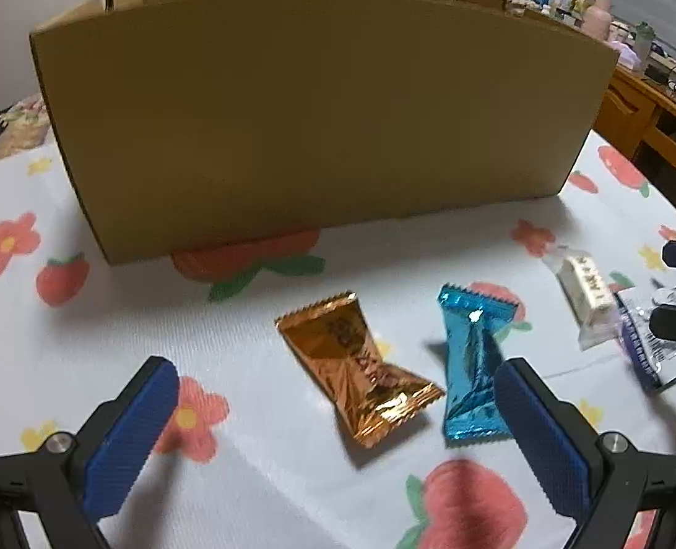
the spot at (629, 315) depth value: 16.9 centimetres
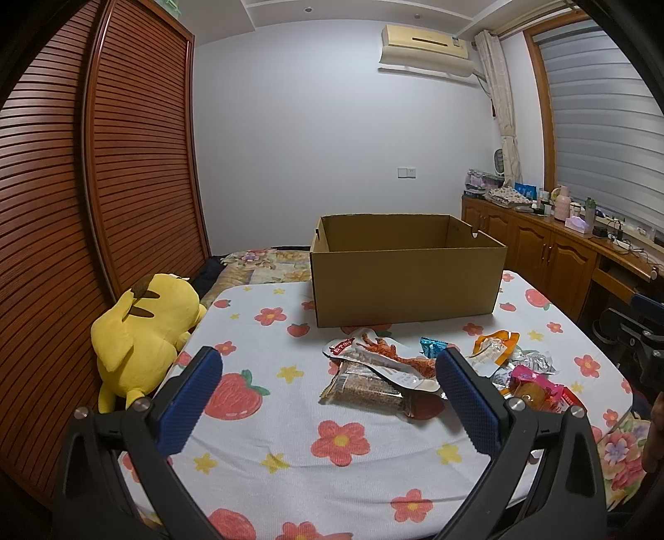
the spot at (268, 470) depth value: 17.6 centimetres
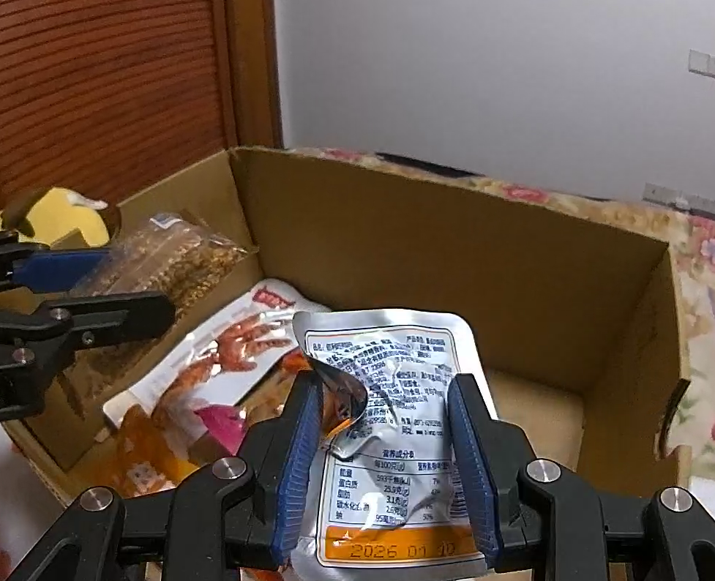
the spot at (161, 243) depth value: 17.3 centimetres
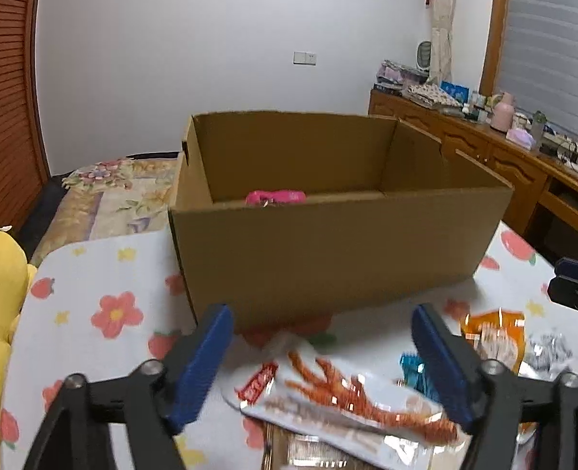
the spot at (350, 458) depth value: 13.2 centimetres
